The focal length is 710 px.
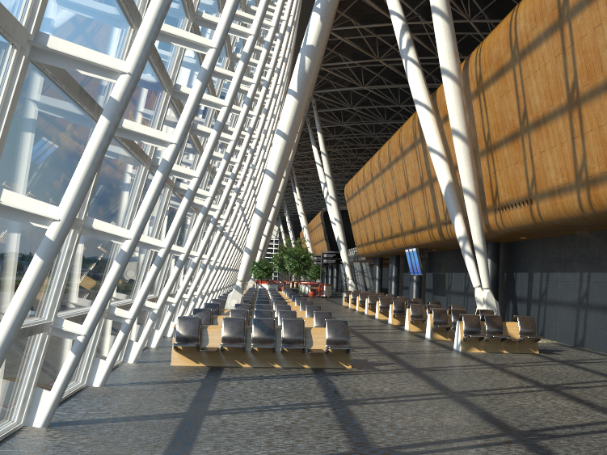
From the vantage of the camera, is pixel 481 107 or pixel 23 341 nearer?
pixel 23 341

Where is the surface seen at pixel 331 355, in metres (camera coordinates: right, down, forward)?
(0.52, 2.35, 13.01)

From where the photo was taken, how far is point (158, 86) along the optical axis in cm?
1000

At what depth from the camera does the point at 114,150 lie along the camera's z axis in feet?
28.1

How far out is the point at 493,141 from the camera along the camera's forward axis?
755 inches

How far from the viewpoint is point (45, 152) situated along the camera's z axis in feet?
20.6

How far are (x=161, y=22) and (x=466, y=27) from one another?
144ft

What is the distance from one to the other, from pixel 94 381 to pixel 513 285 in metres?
16.7

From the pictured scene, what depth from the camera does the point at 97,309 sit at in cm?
766

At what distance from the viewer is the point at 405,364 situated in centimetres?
1377

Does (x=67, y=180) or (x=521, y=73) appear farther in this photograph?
(x=521, y=73)

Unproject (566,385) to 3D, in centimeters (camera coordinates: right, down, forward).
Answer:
(437, 261, 1144)

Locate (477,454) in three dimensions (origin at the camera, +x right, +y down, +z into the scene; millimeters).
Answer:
(1685, 2203, 6703)

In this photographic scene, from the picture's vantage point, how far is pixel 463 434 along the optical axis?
759cm

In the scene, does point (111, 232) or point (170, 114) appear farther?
point (170, 114)

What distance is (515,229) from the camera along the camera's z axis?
19.3m

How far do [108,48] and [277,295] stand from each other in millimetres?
21325

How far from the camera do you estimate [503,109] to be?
18065 mm

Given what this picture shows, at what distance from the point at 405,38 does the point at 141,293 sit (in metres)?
16.5

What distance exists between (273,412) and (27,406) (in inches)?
109

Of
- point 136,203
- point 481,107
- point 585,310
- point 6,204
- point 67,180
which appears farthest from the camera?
point 481,107

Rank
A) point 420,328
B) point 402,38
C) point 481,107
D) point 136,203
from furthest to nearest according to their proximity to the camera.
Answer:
point 402,38 > point 420,328 > point 481,107 > point 136,203

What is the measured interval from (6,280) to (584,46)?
11354 millimetres
